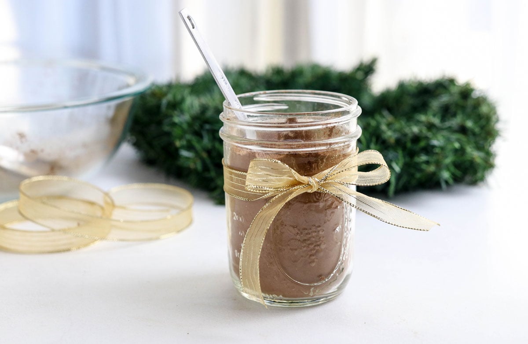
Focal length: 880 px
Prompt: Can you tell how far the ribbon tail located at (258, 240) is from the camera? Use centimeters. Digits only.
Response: 46

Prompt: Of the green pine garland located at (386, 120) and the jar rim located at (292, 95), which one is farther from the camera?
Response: green pine garland

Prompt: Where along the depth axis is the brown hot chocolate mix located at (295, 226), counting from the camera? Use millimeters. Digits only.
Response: 462

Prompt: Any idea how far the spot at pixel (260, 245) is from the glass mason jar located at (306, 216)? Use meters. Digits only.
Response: 0.03

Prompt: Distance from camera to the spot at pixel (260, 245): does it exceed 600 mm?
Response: No.

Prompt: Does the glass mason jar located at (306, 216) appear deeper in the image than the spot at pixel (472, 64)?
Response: No.

